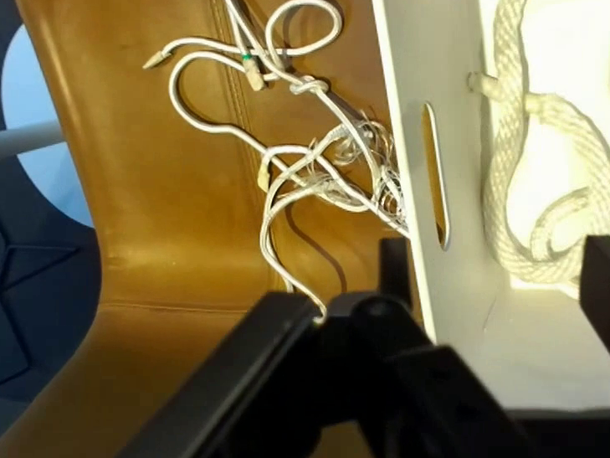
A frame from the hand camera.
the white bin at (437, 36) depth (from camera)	37.1 centimeters
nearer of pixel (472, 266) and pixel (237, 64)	Pixel (472, 266)
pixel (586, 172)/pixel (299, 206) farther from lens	Pixel (299, 206)
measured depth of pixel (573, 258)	45.3 centimeters
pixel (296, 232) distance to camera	60.5 centimeters
